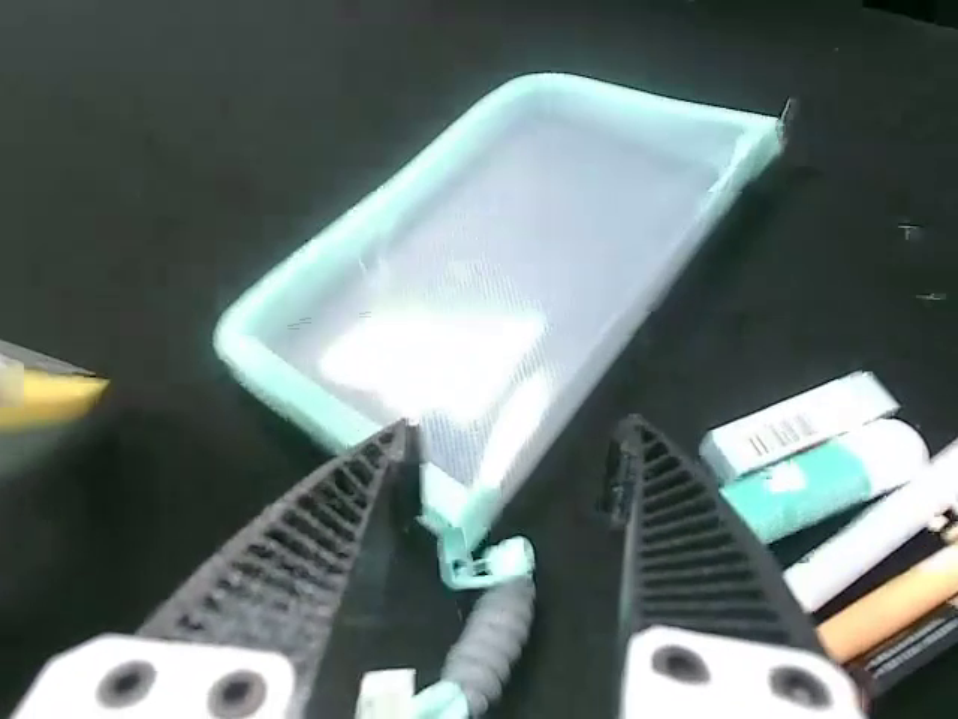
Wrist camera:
open gripper how much for the white eraser, in m? Format: JSON
Answer: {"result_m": 0.018}
Quick check: how far is the teal stick at (824, 472) from the white eraser at (801, 424), in m? Format: JSON
Answer: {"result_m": 0.017}
